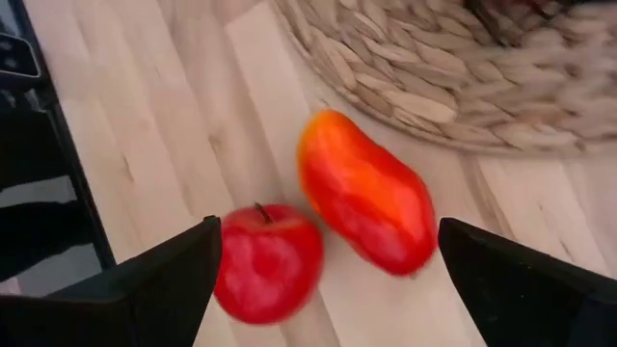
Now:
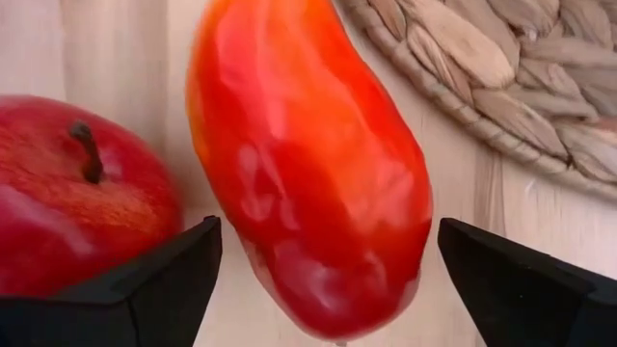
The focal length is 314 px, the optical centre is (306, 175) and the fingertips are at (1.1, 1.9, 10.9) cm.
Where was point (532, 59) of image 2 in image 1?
[464, 101]
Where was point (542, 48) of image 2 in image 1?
[466, 94]
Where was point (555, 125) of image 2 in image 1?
[491, 130]
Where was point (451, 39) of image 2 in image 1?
[416, 108]
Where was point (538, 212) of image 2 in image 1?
[506, 177]
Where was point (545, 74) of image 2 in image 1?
[474, 105]
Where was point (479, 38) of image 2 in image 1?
[430, 102]
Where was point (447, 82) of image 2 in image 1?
[423, 128]
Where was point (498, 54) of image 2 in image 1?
[443, 107]
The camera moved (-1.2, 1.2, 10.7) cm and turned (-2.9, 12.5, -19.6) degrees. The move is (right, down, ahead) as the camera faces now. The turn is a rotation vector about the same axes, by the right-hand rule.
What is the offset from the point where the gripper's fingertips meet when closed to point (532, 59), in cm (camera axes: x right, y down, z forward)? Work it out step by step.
Match in image 1: (464, 101)
Lens distortion: small
Without the rotation = (464, 101) rotated by (2.9, -12.5, 19.6) degrees = (404, 134)
Parallax in x = 404 - 532 = -128 px
Pixels from centre = 404 - 306 = 98 px
Depth = (focal length * move right - pixels from centre * move ahead) / parallax = (314 * (-1.2) - 98 * 10.7) / (-128) = (-376.8 - 1048.6) / (-128) = -1425.4 / (-128) = 11.1 cm
Right of the camera ≈ 8.1 cm
Down from the camera ≈ -4.2 cm
Offset = (right, down, depth) - fingertips = (8.1, -4.2, 11.1) - (1.1, 1.9, 10.9) = (7.0, -6.1, 0.2) cm
Between the fingers? no
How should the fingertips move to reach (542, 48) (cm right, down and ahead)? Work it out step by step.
Match in image 1: (466, 94)
Lens distortion: small
Without the rotation = (466, 94) rotated by (2.9, -12.5, 19.6) degrees = (408, 128)
Parallax in x = 408 - 542 = -134 px
Pixels from centre = 408 - 306 = 102 px
Depth = (focal length * move right - pixels from centre * move ahead) / parallax = (314 * (-1.2) - 102 * 10.7) / (-134) = (-376.8 - 1091.4) / (-134) = -1468.2 / (-134) = 11.0 cm
Right of the camera = (x - centre x) * depth / focal length = (542 - 306) * 11.0 / 314 = 8.3 cm
Down from the camera = (y - centre y) * depth / focal length = (48 - 175) * 11.0 / 314 = -4.4 cm
Offset = (right, down, depth) - fingertips = (8.3, -4.4, 11.0) - (1.1, 1.9, 10.9) = (7.2, -6.3, 0.1) cm
Between the fingers? no
